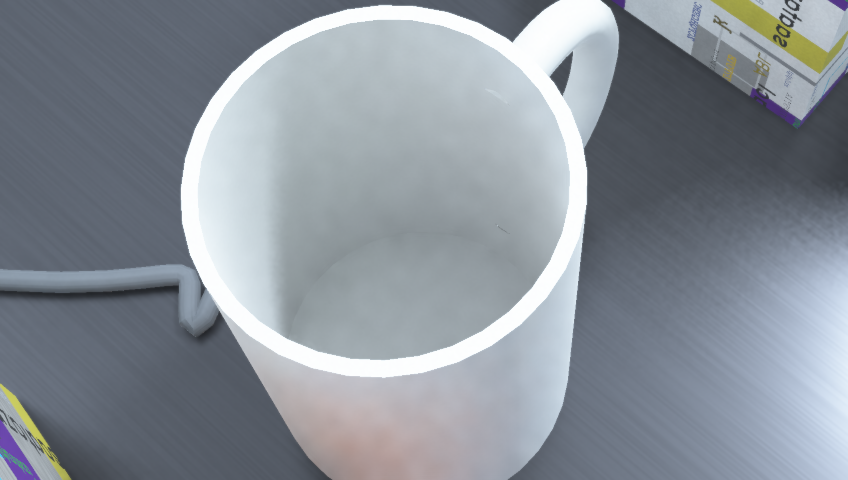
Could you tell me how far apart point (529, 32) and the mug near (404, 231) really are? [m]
About 0.094 m

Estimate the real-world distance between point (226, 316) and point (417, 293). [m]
About 0.113 m

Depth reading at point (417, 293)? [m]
About 0.358 m

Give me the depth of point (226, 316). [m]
About 0.250 m

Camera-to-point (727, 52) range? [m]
About 0.368 m

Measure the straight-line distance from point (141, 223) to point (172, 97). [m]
About 0.038 m

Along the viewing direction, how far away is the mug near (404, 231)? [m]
About 0.363 m

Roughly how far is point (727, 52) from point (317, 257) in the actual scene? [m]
About 0.118 m

